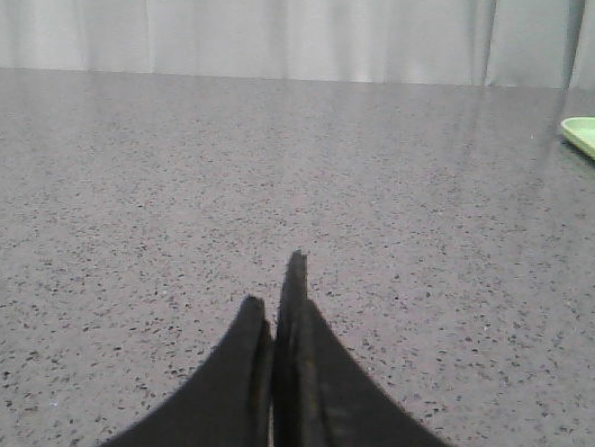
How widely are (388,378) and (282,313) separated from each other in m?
0.11

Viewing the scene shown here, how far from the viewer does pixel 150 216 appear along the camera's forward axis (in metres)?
0.35

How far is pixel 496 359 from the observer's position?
0.24m

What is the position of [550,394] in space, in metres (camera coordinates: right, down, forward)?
(0.098, 0.066, 0.220)

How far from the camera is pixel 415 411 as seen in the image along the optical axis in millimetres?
209

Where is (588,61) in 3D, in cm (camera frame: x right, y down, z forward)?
(37.2, -20.7, 71.5)

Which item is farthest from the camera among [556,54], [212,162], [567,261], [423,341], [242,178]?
[556,54]

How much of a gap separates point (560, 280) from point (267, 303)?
6.11 inches

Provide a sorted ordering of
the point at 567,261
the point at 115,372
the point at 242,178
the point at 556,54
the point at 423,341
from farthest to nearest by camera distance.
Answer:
1. the point at 556,54
2. the point at 242,178
3. the point at 567,261
4. the point at 423,341
5. the point at 115,372

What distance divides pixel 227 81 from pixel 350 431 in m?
0.68

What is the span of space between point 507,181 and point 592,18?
406mm

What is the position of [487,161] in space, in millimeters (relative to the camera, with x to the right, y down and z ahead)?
(157, -51, 461)

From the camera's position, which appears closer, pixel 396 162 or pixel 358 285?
pixel 358 285

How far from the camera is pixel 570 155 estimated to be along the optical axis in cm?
47.9

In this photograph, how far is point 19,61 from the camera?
0.73 m

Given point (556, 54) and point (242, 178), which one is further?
point (556, 54)

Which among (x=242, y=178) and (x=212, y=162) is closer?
(x=242, y=178)

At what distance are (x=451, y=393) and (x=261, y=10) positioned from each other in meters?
0.59

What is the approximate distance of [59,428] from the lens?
0.640ft

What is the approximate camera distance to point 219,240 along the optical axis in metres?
0.32

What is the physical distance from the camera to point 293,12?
69.6cm

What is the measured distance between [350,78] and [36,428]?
24.43 inches

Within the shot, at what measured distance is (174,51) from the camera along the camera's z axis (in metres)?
0.72
